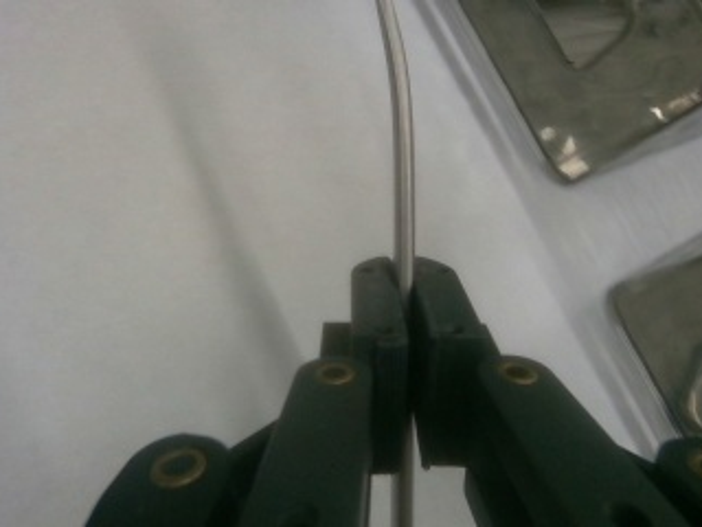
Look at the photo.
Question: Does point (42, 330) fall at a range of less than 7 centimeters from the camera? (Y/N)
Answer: N

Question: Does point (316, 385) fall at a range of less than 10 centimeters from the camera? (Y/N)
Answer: Y

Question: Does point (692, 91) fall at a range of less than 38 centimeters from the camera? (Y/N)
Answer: Y

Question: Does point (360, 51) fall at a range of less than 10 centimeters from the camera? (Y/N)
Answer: N

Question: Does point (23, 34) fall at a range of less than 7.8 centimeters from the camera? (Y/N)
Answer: N

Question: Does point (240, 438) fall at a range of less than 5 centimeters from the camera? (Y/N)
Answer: N

